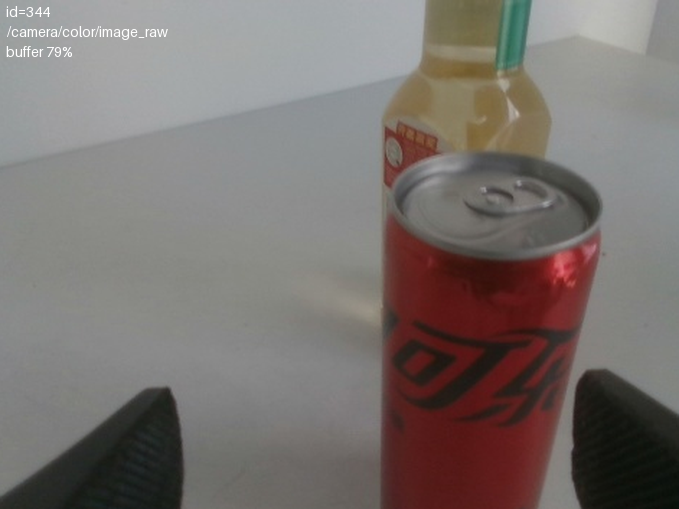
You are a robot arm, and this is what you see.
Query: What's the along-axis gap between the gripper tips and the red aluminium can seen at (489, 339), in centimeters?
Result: About 4.6 cm.
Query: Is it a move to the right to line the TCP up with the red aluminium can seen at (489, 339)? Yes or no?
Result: yes
